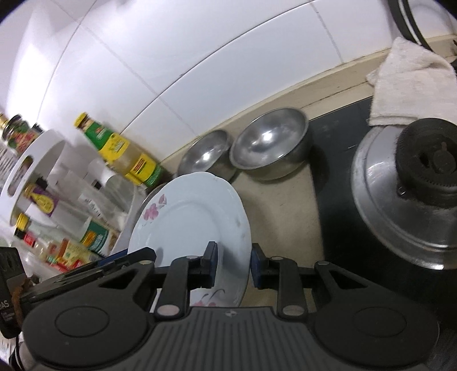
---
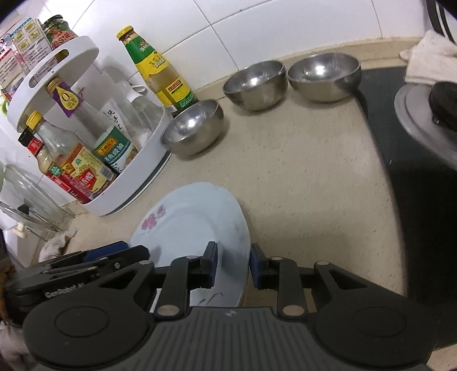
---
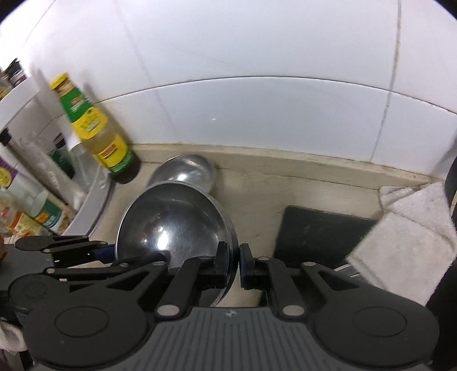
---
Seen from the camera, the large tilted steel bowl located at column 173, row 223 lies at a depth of 17.3 centimeters.
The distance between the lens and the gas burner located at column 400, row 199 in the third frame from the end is 14.7 centimeters.
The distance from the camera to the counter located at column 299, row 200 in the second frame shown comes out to 20.3 centimeters.
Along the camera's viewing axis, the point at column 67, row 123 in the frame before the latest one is 27.4 centimeters out.
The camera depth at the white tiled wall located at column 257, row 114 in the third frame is 27.5 centimeters.
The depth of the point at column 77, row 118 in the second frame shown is 27.2 centimeters.
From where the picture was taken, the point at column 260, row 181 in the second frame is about 24.3 centimeters away.
